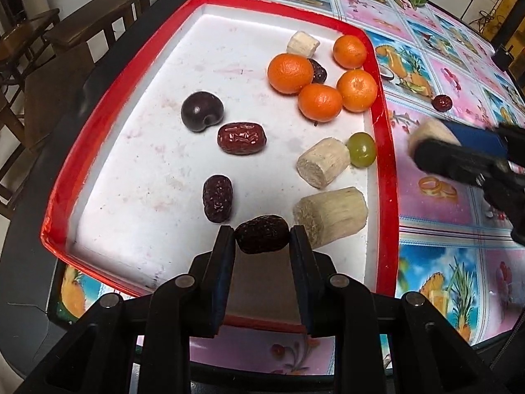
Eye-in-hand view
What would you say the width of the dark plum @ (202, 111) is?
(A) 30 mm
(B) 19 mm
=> A
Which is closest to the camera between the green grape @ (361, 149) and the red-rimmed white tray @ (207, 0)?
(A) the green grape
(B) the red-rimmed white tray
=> A
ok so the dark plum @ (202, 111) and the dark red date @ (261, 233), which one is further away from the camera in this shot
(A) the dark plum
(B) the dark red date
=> A
